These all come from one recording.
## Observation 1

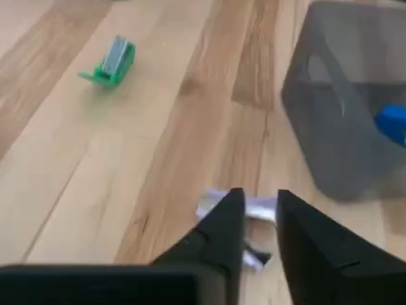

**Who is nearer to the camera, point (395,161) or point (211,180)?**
point (395,161)

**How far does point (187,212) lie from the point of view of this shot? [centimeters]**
The depth is 20.7 cm.

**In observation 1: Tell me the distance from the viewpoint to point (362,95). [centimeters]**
29.9 cm or so.

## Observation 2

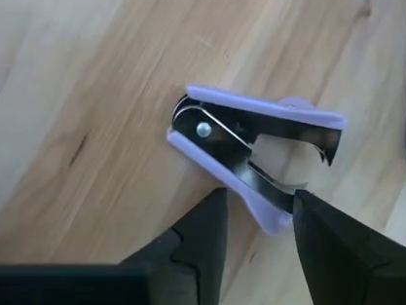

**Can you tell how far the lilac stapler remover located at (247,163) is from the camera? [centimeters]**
Estimated at 10.7 cm.

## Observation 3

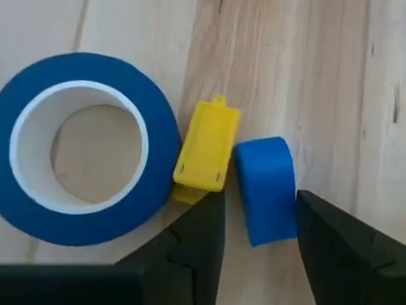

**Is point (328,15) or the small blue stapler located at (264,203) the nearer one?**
Looks like the small blue stapler located at (264,203).

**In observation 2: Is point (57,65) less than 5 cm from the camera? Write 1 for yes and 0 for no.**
0

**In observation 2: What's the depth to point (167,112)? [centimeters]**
10.6 cm.

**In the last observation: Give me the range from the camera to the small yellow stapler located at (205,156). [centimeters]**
I'd say 10.4 cm.

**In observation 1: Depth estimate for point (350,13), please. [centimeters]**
Point (350,13) sits about 23.8 cm away.

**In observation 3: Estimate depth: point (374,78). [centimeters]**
It's 13.4 cm away.

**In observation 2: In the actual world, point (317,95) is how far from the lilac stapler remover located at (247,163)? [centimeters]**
Looks like 3.9 cm.

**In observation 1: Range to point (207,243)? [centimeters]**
It's 6.7 cm away.

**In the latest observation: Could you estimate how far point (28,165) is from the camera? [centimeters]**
Depth: 10.8 cm.

